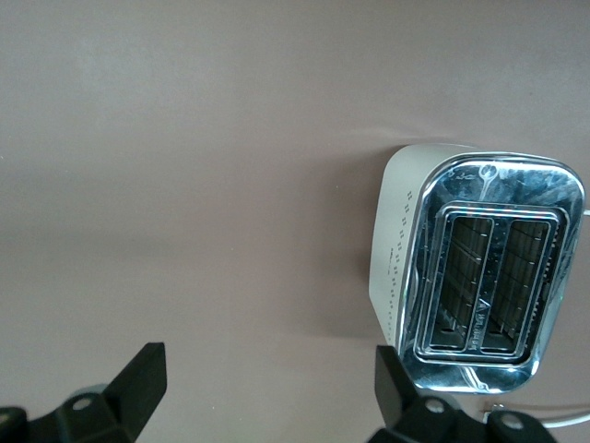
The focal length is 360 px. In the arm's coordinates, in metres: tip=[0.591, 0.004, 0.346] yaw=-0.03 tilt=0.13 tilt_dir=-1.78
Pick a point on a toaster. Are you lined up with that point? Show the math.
Toaster: pixel (476, 234)
Where the gripper would land: (292, 204)
Gap right in the image: about 0.182 m
Gap up in the image: about -0.002 m
Image right, in the arm's axes = (cos(yaw), sin(yaw)) = (cos(-0.03), sin(-0.03)) = (1.000, -0.030)
Image up, in the arm's axes = (-sin(yaw), cos(yaw)) = (0.030, 1.000)
Move = gap right * image right + gap up * image up = 0.182 * (1.000, -0.030) + (-0.002) * (0.030, 1.000) = (0.182, -0.007) m
Goal = tip + move = (0.591, 0.004) + (0.182, -0.007) = (0.773, -0.003) m
Distance to move = sqrt(0.182^2 + (-0.007)^2) = 0.182 m
Lined up (within 0.02 m)? 0.182 >= 0.02, so no
